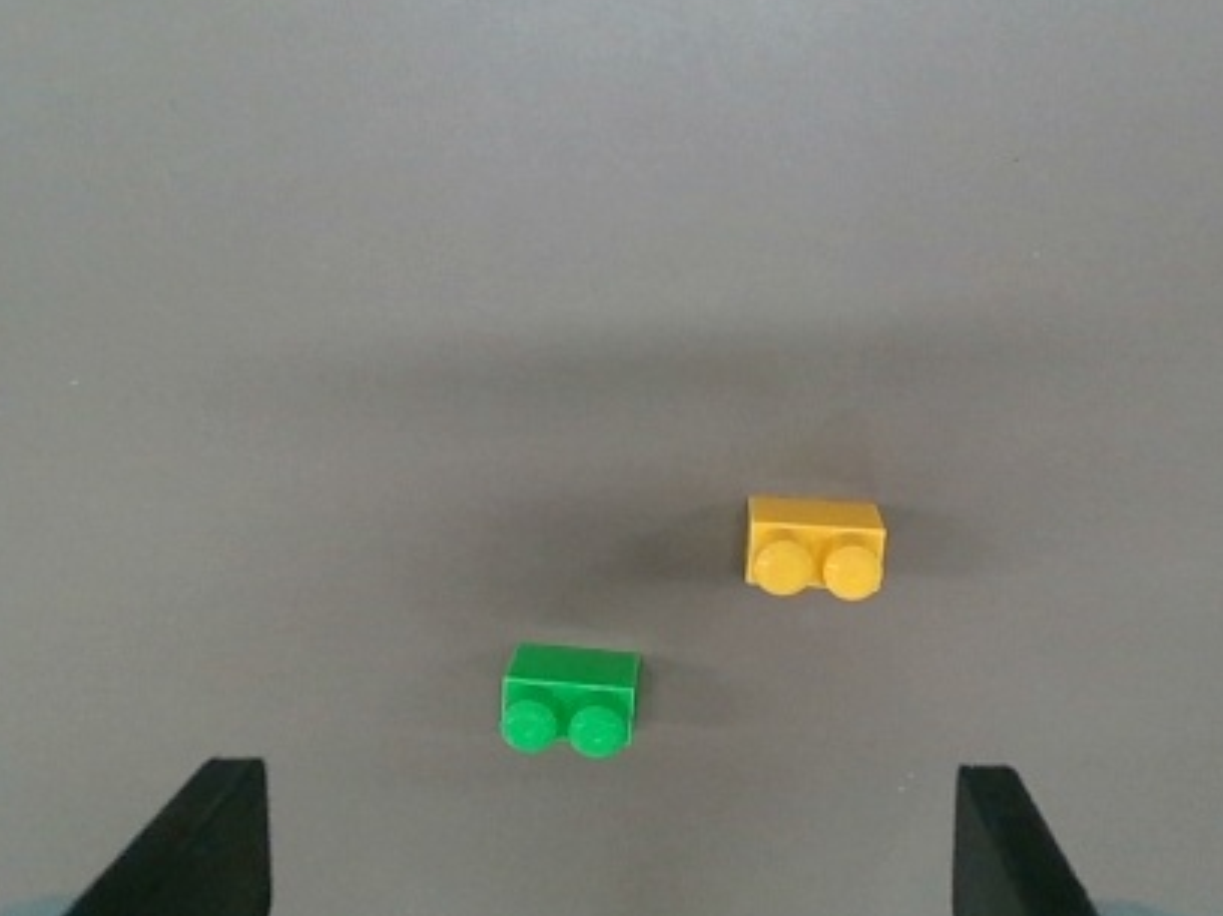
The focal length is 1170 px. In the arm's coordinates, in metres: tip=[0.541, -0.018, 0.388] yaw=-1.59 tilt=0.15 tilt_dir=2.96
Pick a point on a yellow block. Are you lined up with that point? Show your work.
Yellow block: at (806, 545)
Where the gripper would land: (688, 286)
Gap right in the picture ≈ 0.052 m
Gap up in the picture ≈ -0.112 m
Picture right, in the arm's axes = (cos(yaw), sin(yaw)) = (cos(-1.59), sin(-1.59)) = (-0.019, -1.000)
Picture up, in the arm's axes = (-sin(yaw), cos(yaw)) = (1.000, -0.019)
Move = gap right × picture right + gap up × picture up = 0.052 × (-0.019, -1.000) + (-0.112) × (1.000, -0.019) = (-0.113, -0.050) m
Target = tip + move = (0.541, -0.018) + (-0.113, -0.050) = (0.428, -0.068) m
Distance to move = √((-0.113)² + (-0.050)²) = 0.124 m
Lined up (within 0.02 m)? 0.124 ≥ 0.02, so no
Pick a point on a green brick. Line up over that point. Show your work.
Green brick: at (566, 695)
Where the gripper would land: (688, 286)
Gap right in the picture ≈ -0.060 m
Gap up in the picture ≈ -0.187 m
Picture right, in the arm's axes = (cos(yaw), sin(yaw)) = (cos(-1.59), sin(-1.59)) = (-0.019, -1.000)
Picture up, in the arm's axes = (-sin(yaw), cos(yaw)) = (1.000, -0.019)
Move = gap right × picture right + gap up × picture up = -0.060 × (-0.019, -1.000) + (-0.187) × (1.000, -0.019) = (-0.186, 0.064) m
Target = tip + move = (0.541, -0.018) + (-0.186, 0.064) = (0.355, 0.046) m
Distance to move = √((-0.186)² + 0.064²) = 0.197 m
Lined up to begin with (within 0.02 m)? 0.197 ≥ 0.02, so no
